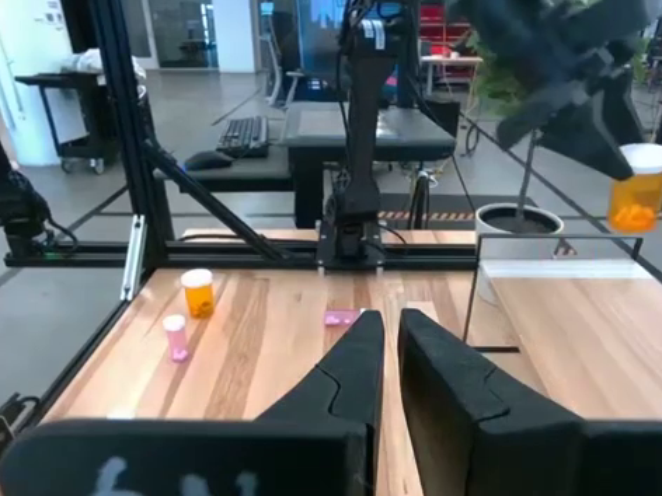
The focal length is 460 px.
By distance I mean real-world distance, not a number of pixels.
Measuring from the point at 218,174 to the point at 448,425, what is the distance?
1.153m

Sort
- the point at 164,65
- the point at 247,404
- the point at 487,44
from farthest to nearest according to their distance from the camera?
the point at 164,65 → the point at 247,404 → the point at 487,44

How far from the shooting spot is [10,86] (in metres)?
3.607

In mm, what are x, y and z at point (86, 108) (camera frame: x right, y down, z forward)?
(-1882, -1074, 3546)

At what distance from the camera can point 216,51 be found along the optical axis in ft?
16.259

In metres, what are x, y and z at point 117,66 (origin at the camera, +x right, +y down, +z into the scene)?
(-0.322, -0.274, 0.694)

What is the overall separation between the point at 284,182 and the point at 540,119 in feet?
3.022

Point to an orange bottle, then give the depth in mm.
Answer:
(637, 182), 362 mm

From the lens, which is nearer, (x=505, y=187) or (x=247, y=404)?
(x=247, y=404)

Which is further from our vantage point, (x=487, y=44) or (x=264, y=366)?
(x=264, y=366)

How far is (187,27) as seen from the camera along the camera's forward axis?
4.812 meters

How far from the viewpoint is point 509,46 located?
1.227 feet

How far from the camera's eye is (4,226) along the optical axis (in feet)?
2.705

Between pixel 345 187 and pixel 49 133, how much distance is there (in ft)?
12.717

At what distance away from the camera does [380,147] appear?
3.883 ft

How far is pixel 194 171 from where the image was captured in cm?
116.0

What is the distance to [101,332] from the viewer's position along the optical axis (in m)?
0.681

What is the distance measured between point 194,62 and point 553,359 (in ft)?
17.482
